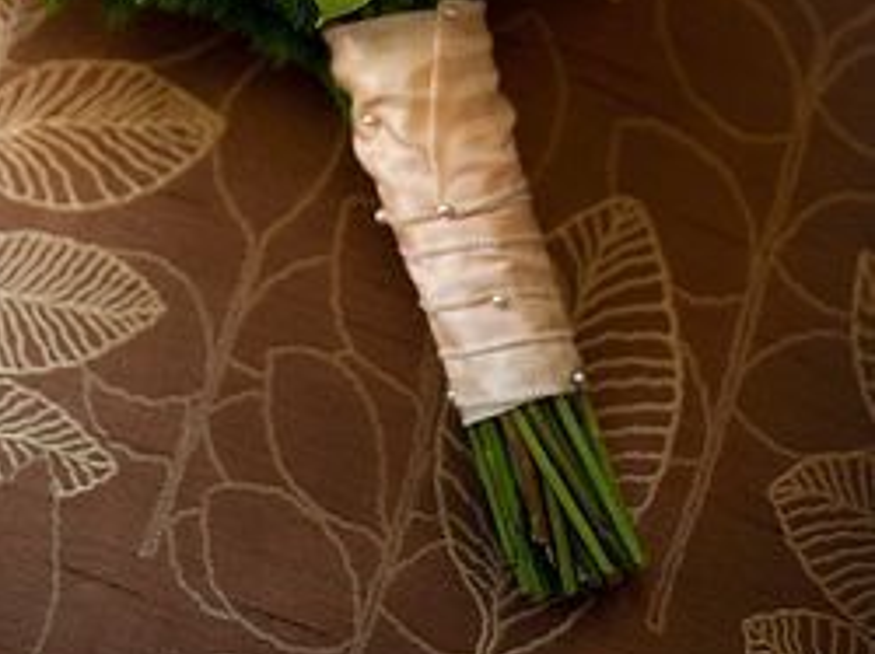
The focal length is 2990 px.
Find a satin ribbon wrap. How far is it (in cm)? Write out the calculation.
Position in the image: (456, 201)
Edges: (397, 15), (523, 400)
Span in the image = √((523 - 397)² + (400 - 15)²) = 405 px
Physical span ≈ 12.3 cm
Depth = focal length × physical span / span in the image = 2990 × 12.3 / 405 = 90.8 cm
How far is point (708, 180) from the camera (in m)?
0.954
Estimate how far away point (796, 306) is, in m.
0.938
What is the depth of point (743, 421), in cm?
92.1
